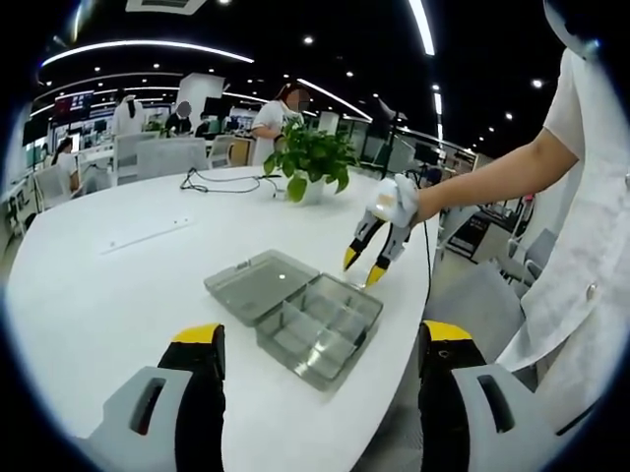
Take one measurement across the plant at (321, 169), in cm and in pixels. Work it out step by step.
True span ≈ 27.8 cm
Endpoints: (279, 149), (348, 182)
Span in the image = √((348 - 279)² + (182 - 149)²) = 76 px
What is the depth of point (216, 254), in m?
0.39
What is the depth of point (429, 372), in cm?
6.8
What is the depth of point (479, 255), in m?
2.23
